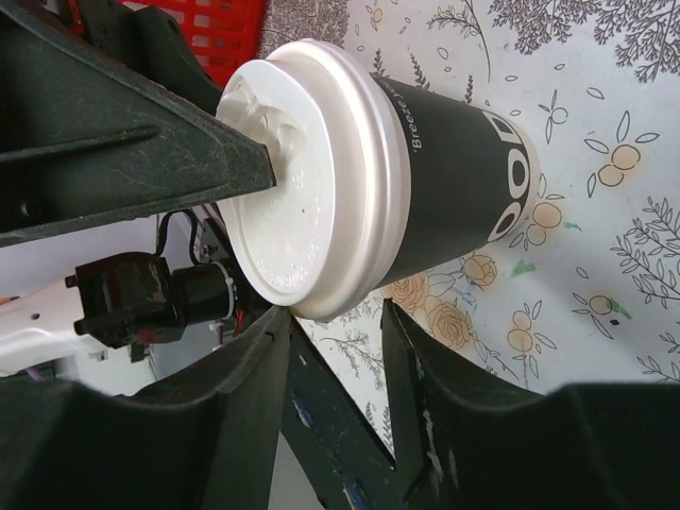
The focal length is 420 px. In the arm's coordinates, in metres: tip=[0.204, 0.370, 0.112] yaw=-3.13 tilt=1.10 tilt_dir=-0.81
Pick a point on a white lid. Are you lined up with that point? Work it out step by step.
White lid: pixel (315, 238)
Going straight down, the gripper lands at: (494, 279)
Gap right in the image ≈ 0.017 m (as if seen from straight overhead; perspective puts the point's pixel left of the landing spot)
Gap up in the image ≈ 0.030 m
Image right, in the arm's axes = (cos(yaw), sin(yaw)) = (cos(-3.13), sin(-3.13)) = (-1.000, -0.012)
Image up, in the arm's axes = (-sin(yaw), cos(yaw)) = (0.012, -1.000)
Move = gap right × image right + gap up × image up = 0.017 × (-1.000, -0.012) + 0.030 × (0.012, -1.000) = (-0.017, -0.030) m
Target = tip + move = (0.204, 0.370) + (-0.017, -0.030) = (0.187, 0.340) m
Distance to move = √((-0.017)² + (-0.030)²) = 0.034 m
Lined up (within 0.02 m)? 0.034 ≥ 0.02, so no
